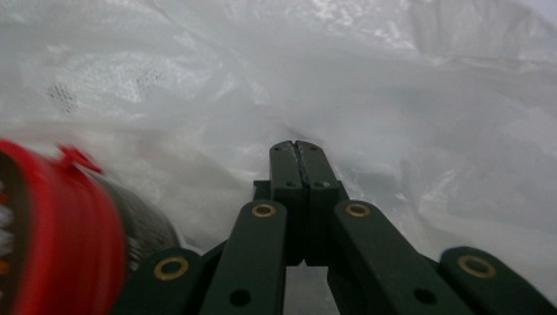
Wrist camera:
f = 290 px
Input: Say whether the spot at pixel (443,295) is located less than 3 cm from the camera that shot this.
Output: No.
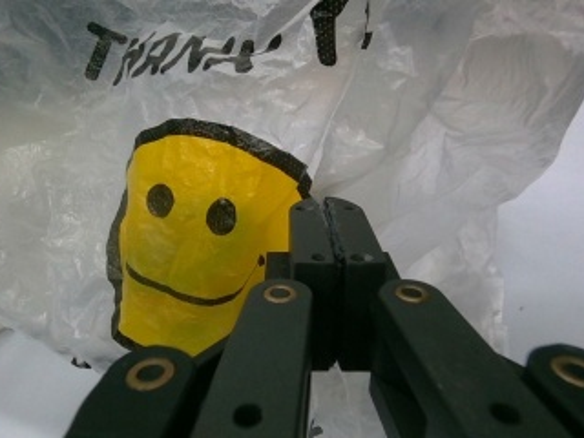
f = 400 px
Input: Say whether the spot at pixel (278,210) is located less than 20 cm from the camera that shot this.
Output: Yes.
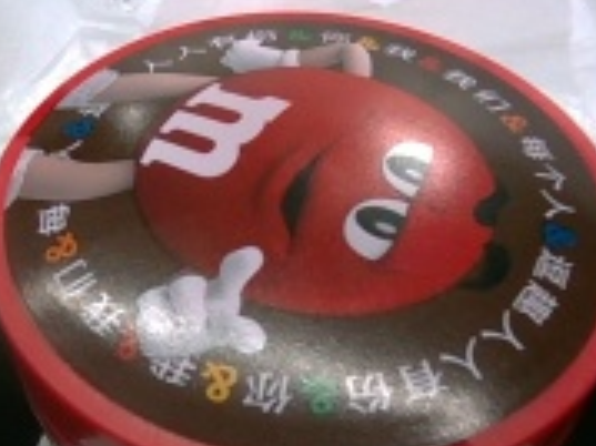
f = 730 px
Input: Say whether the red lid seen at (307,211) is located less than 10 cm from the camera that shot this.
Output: Yes.
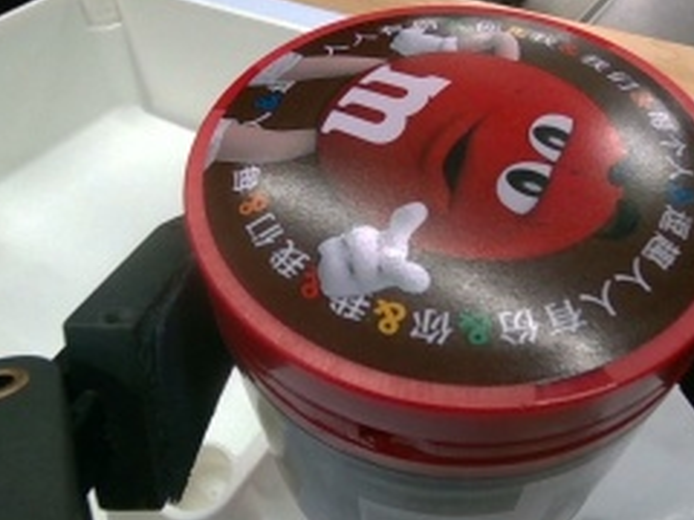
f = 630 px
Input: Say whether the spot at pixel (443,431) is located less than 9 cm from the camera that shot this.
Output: Yes.
